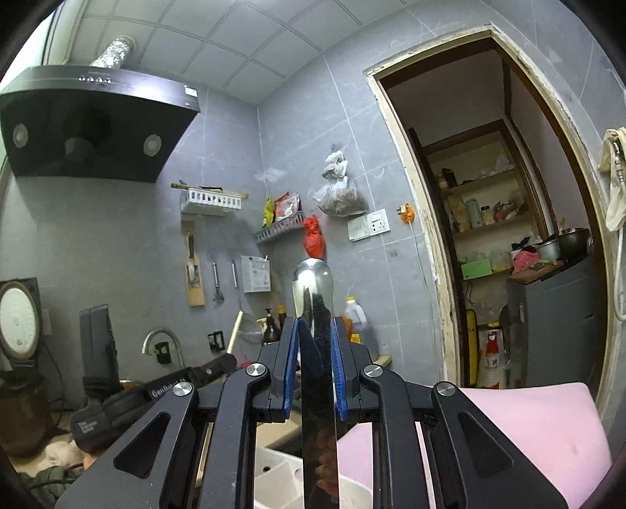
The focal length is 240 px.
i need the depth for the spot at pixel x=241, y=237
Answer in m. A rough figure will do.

Approx. 1.10m.

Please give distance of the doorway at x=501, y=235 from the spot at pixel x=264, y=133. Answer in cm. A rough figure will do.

Approx. 195cm.

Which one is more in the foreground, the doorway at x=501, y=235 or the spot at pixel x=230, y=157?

The spot at pixel x=230, y=157.

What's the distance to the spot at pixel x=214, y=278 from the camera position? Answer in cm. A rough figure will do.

Approx. 95cm.

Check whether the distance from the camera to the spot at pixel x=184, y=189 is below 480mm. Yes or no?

No.

